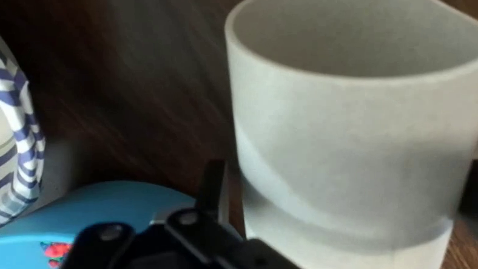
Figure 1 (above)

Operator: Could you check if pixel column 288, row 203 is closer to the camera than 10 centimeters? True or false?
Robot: false
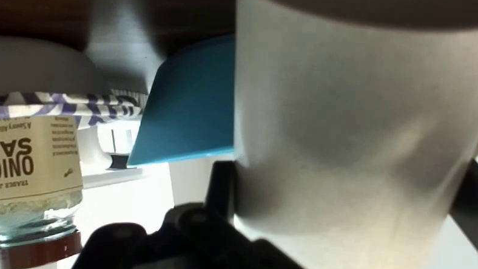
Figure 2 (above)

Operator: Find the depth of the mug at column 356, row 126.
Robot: Somewhere near 11.1 centimeters.
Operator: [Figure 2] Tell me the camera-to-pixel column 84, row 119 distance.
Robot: It's about 28.5 centimeters away.
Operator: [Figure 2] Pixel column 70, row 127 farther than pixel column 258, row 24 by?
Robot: About 14.5 centimeters further away.
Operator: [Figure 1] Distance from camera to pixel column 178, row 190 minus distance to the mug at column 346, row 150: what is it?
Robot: Depth difference is 12.5 centimeters.
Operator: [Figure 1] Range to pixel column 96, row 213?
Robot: 18.9 centimeters from the camera.
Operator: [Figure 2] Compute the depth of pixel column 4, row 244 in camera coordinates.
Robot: It's 23.1 centimeters away.
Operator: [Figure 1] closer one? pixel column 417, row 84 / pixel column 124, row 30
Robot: Pixel column 417, row 84 is in front.
